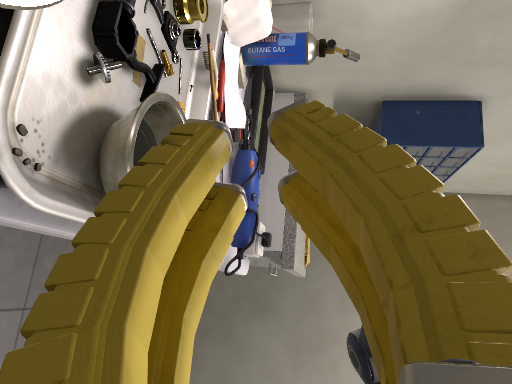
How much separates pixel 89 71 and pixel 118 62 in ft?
0.083

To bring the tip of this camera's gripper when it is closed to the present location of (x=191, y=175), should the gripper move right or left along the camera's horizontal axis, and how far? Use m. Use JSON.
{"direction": "left", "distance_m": 0.020}

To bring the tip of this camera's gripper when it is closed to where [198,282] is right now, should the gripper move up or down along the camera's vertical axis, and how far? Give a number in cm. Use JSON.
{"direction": "down", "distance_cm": 4.1}

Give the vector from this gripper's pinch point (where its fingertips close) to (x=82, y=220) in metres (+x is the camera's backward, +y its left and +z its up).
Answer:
(-0.127, 0.131, -0.033)

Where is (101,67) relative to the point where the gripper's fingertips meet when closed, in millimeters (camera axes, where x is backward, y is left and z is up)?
(-152, 128, 92)

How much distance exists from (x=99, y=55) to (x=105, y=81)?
0.81 inches

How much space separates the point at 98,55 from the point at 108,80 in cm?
2.0

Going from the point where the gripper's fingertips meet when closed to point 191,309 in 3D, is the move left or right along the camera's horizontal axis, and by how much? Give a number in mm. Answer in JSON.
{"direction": "left", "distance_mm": 20}

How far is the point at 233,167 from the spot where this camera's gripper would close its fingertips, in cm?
61.3

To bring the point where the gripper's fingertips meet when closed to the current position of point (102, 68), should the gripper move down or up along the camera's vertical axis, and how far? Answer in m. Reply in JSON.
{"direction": "up", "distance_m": 0.090}

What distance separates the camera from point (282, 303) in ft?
7.058

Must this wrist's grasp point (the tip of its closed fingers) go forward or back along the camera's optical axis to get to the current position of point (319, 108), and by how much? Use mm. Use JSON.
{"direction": "back", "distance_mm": 20}

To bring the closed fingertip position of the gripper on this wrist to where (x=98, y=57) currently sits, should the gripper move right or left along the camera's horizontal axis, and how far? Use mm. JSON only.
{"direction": "left", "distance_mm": 129}

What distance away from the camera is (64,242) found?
4.448 ft

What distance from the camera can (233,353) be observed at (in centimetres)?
212.7

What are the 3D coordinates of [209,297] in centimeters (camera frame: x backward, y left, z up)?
(-223.7, 28.7, -65.1)

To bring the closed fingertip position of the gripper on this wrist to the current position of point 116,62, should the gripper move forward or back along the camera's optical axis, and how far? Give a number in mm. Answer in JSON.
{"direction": "forward", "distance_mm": 164}

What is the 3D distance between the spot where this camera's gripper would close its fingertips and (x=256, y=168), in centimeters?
60.0

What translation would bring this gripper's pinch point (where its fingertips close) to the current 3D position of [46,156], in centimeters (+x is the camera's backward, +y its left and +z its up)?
(-12.0, 15.4, 1.5)

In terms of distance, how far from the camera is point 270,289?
2.184 metres
